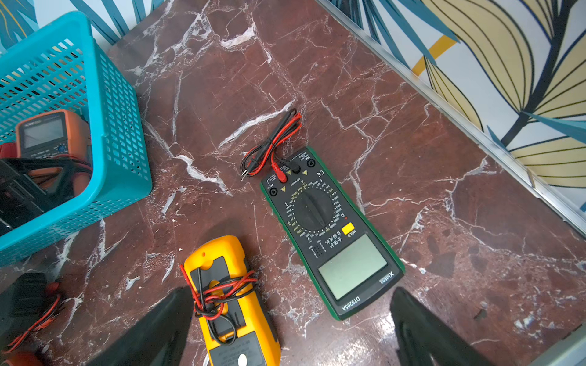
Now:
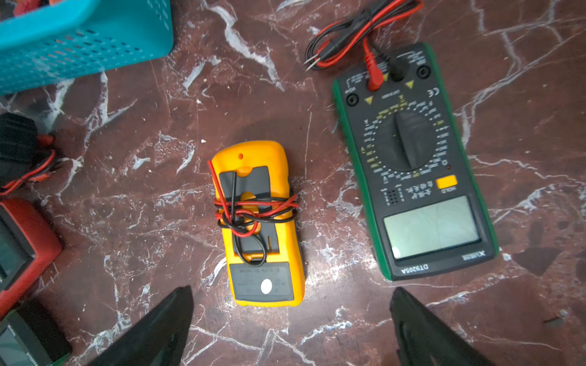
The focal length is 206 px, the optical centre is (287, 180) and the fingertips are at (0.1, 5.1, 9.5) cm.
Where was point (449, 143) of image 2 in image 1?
[341, 202]
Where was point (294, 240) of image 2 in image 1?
[258, 309]
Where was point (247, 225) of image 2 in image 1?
[217, 308]
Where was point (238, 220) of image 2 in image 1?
[209, 306]
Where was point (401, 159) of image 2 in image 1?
[315, 222]
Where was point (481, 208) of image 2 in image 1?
[378, 240]
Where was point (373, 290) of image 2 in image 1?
[338, 338]
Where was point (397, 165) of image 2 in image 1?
[313, 227]
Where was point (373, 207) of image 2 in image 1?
[307, 263]
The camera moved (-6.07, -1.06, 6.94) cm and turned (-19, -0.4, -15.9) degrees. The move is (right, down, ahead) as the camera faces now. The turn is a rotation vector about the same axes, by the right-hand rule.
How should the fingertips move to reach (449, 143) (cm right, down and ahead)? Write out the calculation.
Match in image 1: (341, 202)
Lens distortion: small
Without the rotation = (341, 202) rotated by (19, 0.4, 15.9) degrees = (344, 148)
Shift in x = 344 − 449 = -105 px
Pixels from centre = 344 − 287 = 57 px
Depth = (focal length × move right − pixels from centre × move ahead) / shift = (206 × (-6.07) − 57 × 6.94) / (-105) = (-1250.42 − 395.58) / (-105) = -1646 / (-105) = 15.7 cm
Right of the camera ≈ 12.3 cm
Down from the camera ≈ -2.6 cm
From the fingertips = (right, down, depth) − fingertips = (12.3, -2.6, 15.7) − (0.1, 5.1, 9.5) = (12.2, -7.7, 6.2) cm
Would closing now pinch that exact spot? no
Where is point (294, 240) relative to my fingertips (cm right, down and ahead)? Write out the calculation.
Match in image 1: (258, 309)
Lens distortion: small
Without the rotation = (258, 309) rotated by (19, 0.4, 15.9) degrees = (242, 218)
Shift in x = 242 − 294 = -52 px
Pixels from centre = 242 − 287 = -45 px
Depth = (focal length × move right − pixels from centre × move ahead) / shift = (206 × (-6.07) − (-45) × 6.94) / (-52) = (-1250.42 − (-312.3)) / (-52) = -938.12 / (-52) = 18.0 cm
Right of the camera ≈ 0.6 cm
Down from the camera ≈ 4.9 cm
From the fingertips = (right, down, depth) − fingertips = (0.6, 4.9, 18.0) − (0.1, 5.1, 9.5) = (0.5, -0.2, 8.5) cm
Would closing now pinch that exact spot? no
